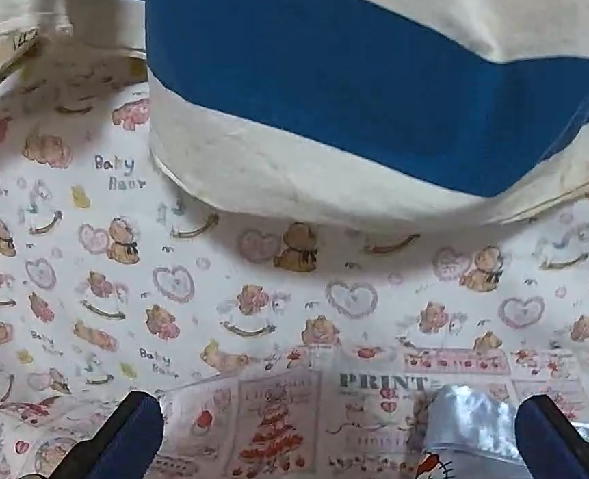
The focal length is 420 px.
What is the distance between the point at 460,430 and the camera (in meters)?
0.158

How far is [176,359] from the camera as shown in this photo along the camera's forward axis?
32.8 centimetres

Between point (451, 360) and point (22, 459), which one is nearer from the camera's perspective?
point (22, 459)

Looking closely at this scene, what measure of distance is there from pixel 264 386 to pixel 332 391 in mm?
42

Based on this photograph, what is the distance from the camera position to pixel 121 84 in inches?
10.21

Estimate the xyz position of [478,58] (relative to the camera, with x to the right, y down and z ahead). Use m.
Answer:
(0.074, -0.077, 0.151)

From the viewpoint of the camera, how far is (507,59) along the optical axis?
14.9 centimetres

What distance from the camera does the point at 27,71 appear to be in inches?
12.49

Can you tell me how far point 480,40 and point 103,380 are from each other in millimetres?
400

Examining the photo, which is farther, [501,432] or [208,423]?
[208,423]

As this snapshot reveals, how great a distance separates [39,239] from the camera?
29.3 centimetres

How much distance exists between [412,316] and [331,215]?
134 mm

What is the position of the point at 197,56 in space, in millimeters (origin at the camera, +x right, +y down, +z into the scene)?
(-41, -76, 160)

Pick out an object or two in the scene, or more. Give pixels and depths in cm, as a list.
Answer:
- printed baby sheet [79,256]: 29.6 cm
- hanging striped cloth [407,23]: 14.3 cm

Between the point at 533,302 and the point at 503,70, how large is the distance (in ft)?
0.618

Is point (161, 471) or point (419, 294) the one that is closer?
point (161, 471)

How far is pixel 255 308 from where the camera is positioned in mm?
294

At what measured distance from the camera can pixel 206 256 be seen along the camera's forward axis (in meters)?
0.280
